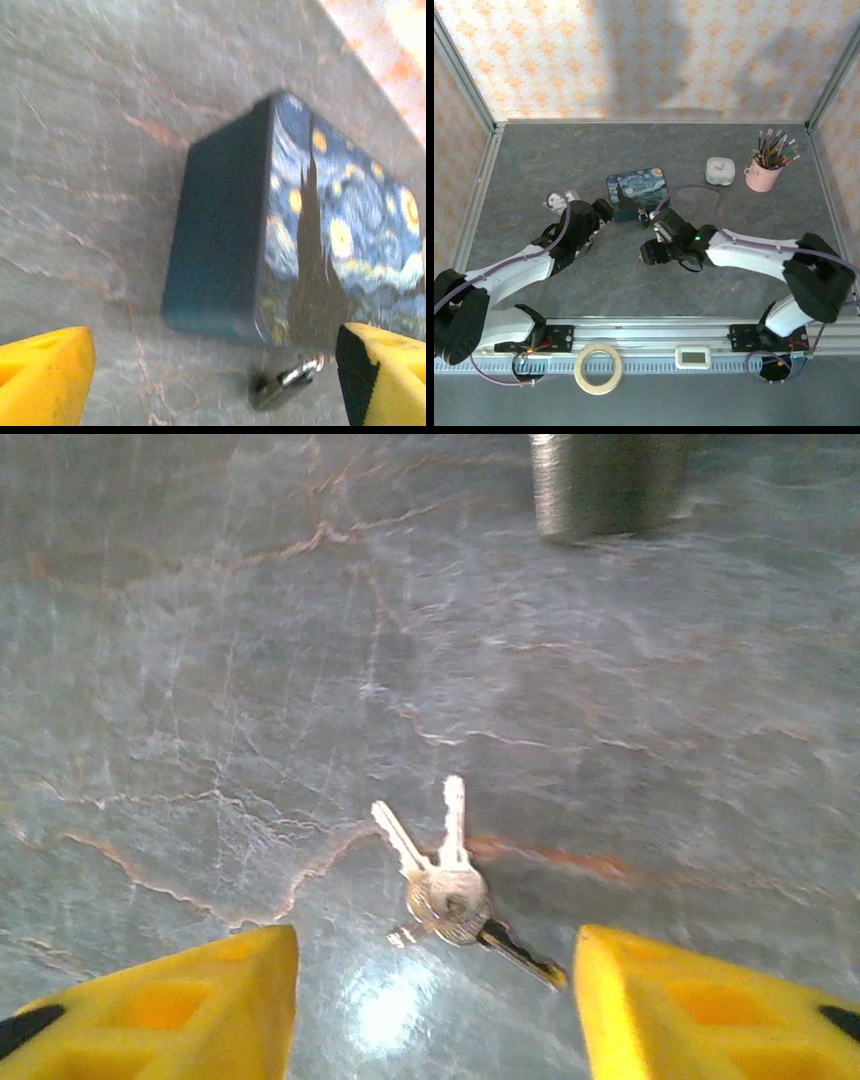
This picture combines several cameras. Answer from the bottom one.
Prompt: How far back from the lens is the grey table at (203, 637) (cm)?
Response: 18 cm

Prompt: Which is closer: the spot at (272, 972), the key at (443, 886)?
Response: the spot at (272, 972)

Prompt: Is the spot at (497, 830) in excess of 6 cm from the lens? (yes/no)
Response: yes

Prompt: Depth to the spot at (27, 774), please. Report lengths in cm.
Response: 19 cm

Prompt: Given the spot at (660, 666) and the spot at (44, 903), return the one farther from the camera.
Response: the spot at (44, 903)

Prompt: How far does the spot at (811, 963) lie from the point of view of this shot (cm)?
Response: 12 cm

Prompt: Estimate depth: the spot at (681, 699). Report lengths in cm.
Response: 13 cm

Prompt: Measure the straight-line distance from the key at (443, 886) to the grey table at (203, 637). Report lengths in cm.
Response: 11 cm

